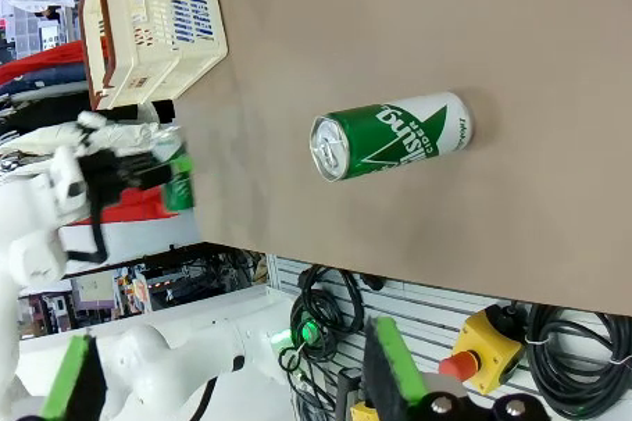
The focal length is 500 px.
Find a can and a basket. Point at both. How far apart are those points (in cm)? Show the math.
Can: pixel (388, 139), depth ≈ 35.5 cm
Basket: pixel (150, 18), depth ≈ 79.9 cm
Offset across the image ≈ 35.9 cm
Depth offset = 79.9 − 35.5 = 44.4 cm
Total distance = √(offset across the image² + depth offset²) = √(35.9² + 44.4²) = 57.1 cm
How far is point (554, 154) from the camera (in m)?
0.320
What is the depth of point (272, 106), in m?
0.734
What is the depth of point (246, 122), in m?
0.839
